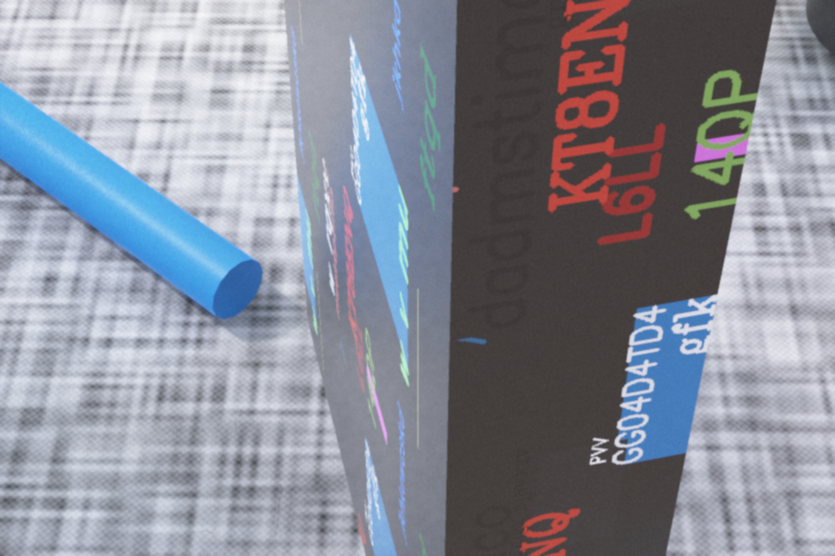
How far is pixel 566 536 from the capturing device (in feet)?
1.168

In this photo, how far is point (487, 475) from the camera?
33.3 cm

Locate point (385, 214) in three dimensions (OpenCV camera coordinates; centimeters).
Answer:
(-0.7, -1.4, 35.3)

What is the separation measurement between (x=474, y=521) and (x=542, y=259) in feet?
0.257

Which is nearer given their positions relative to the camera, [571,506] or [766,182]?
[571,506]

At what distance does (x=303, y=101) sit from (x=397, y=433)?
0.421ft

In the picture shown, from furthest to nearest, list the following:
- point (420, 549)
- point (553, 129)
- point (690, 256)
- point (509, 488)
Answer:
point (420, 549) → point (509, 488) → point (690, 256) → point (553, 129)

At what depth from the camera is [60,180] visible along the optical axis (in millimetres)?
619

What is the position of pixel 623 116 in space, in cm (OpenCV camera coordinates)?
(3.4, -2.6, 26.8)

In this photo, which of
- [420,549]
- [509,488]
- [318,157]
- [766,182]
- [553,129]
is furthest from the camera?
[766,182]

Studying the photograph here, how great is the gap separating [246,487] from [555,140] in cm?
30.4

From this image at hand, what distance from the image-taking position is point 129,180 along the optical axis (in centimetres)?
61.2

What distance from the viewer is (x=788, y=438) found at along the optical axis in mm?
560

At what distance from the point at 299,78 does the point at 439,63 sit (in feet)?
0.734

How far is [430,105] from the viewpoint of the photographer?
0.279 m

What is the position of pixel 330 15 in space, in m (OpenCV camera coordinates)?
(-0.021, -0.063, 0.388)

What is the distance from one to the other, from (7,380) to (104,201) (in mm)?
77

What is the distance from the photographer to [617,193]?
0.281 m

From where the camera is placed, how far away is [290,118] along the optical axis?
2.210 feet

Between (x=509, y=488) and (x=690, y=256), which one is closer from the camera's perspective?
(x=690, y=256)

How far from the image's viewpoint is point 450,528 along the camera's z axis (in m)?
0.344

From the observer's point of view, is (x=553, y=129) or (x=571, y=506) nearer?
(x=553, y=129)
